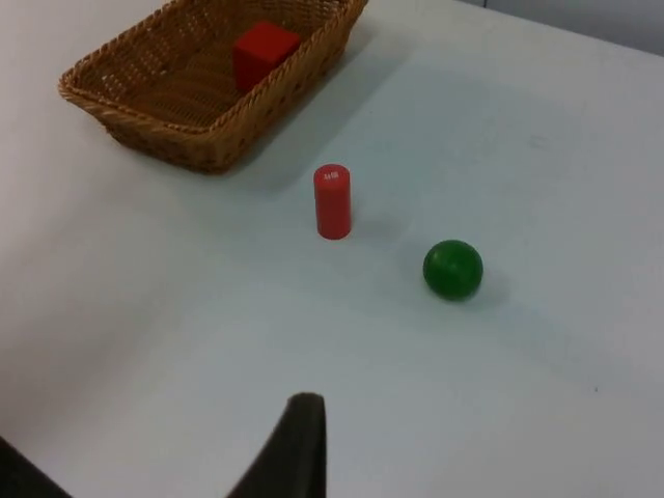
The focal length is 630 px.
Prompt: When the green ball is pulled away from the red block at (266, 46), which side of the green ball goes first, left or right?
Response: right

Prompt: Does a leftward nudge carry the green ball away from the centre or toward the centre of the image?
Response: toward the centre

